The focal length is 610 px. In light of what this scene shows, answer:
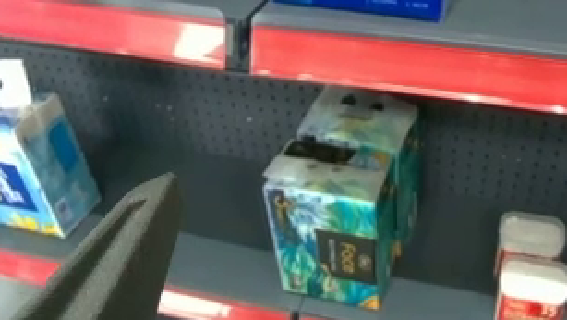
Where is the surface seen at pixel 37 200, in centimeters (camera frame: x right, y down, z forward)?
(-31.9, 5.7, 85.5)

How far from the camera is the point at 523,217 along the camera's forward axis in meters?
0.737

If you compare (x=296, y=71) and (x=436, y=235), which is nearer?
(x=296, y=71)

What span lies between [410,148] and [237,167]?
321 mm

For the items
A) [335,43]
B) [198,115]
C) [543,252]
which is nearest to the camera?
[335,43]

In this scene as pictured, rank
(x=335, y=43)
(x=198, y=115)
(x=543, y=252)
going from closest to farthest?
(x=335, y=43)
(x=543, y=252)
(x=198, y=115)

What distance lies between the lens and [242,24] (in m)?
0.530

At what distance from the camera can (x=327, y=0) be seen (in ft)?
1.751

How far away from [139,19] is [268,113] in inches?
14.96

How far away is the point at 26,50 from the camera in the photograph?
1.055m

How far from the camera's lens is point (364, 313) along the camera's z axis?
0.733 metres

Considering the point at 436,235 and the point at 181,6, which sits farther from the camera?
the point at 436,235

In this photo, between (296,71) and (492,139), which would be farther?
(492,139)

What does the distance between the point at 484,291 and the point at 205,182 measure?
454 mm

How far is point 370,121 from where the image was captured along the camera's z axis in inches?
29.34

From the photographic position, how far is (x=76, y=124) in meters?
1.091

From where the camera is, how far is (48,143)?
0.845m

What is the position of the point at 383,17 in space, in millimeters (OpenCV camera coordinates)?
(86, -119, 518)

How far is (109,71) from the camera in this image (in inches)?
39.40

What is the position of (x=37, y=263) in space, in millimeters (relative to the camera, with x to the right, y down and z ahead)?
(-325, 142, 861)

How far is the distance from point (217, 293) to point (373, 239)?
9.17 inches

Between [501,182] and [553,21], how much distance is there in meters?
0.390

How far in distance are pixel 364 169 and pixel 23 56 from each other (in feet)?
2.177
